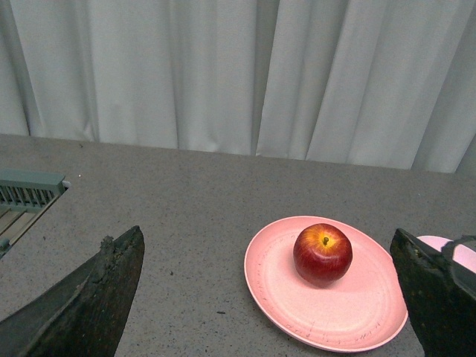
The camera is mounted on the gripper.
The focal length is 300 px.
Cam view up-or-down from the gripper axis for the apple: down
gripper advance to level with the salmon-pink plate located at x=354, y=315: 170 millimeters
hand lateral shift for the apple: right 104 millimeters
lateral move to align with the salmon-pink plate located at x=354, y=315: right 144 millimeters
EE-frame vertical error the salmon-pink plate located at x=354, y=315: down 279 millimeters
